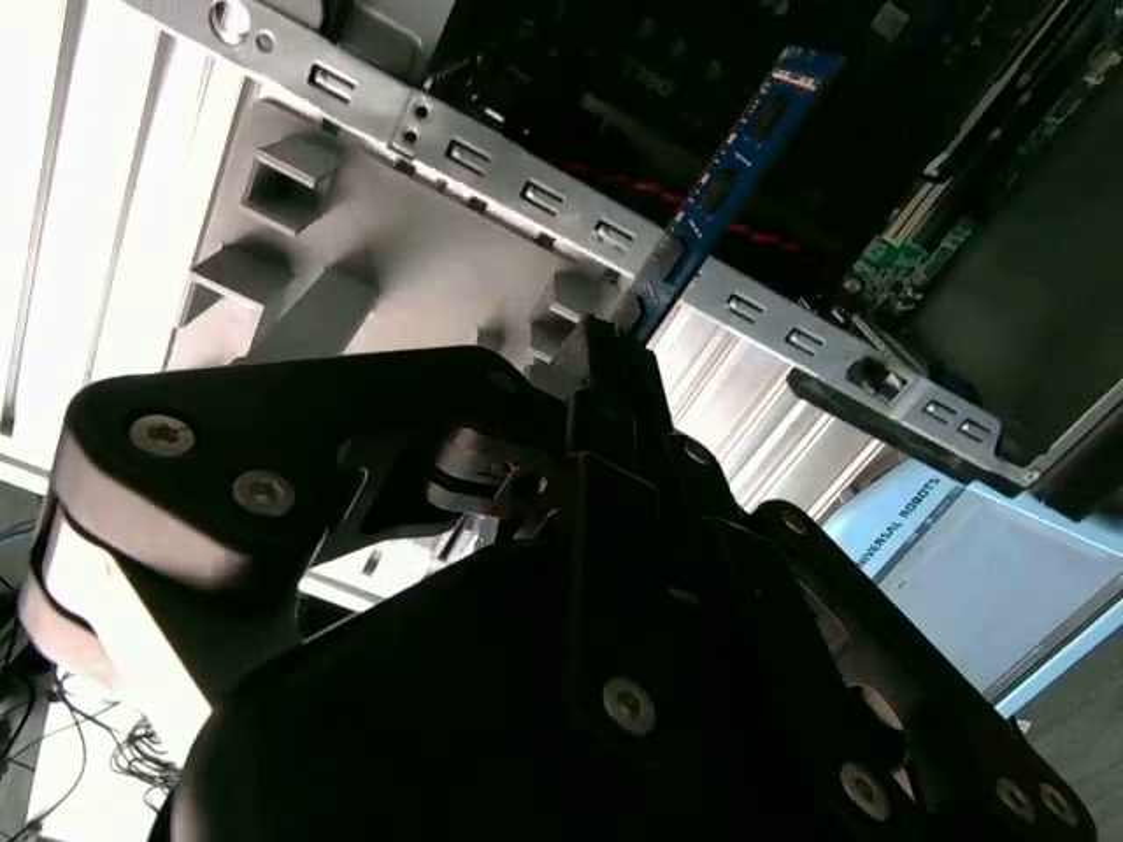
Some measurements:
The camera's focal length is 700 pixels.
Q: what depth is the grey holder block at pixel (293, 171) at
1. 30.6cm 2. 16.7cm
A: 1
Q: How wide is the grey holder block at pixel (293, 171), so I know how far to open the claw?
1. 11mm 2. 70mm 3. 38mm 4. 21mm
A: 3
